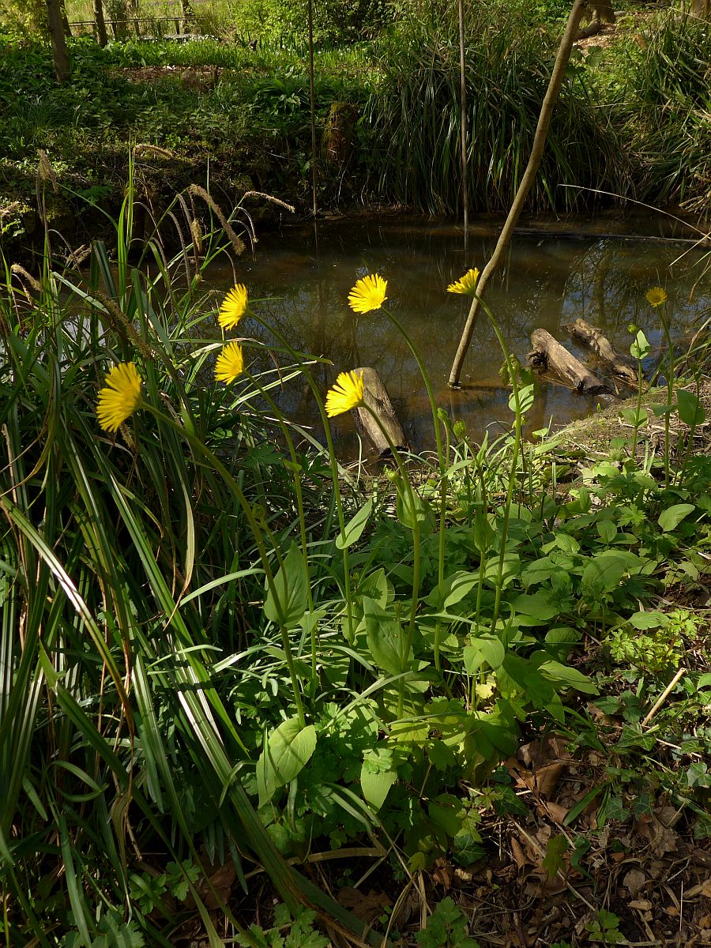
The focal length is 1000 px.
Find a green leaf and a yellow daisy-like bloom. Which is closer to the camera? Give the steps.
Green leaf: at (284, 757), depth ≈ 109.4 cm
Yellow daisy-like bloom: at (118, 396), depth ≈ 94.4 cm
Compare the depths: 94.4 < 109.4
Answer: yellow daisy-like bloom
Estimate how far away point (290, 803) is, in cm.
111.2
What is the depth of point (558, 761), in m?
1.25
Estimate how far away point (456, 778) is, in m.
1.21
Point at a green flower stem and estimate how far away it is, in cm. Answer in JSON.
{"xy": [442, 472], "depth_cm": 114.0}
